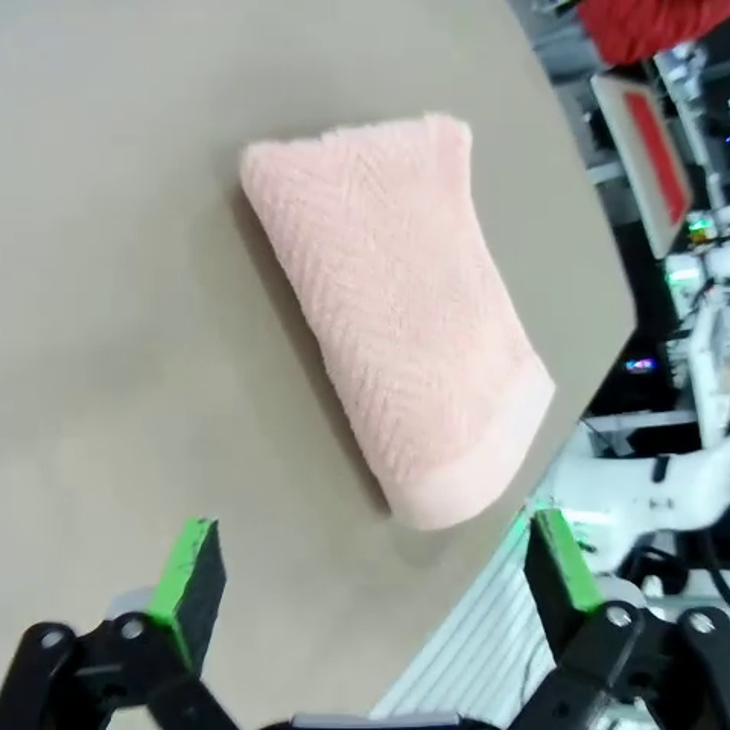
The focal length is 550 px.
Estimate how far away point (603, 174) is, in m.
1.45
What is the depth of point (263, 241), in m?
0.33
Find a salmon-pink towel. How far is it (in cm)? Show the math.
Pixel: (367, 213)
Endpoints: (346, 128), (474, 515)
Size in pixels = √((474 − 346)² + (515 − 128)²) = 408 px
Actual size ≈ 25.3 cm
Depth = focal length × actual size / size in pixels = 550 × 25.3 / 408 = 34.1 cm
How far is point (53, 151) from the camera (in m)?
0.24
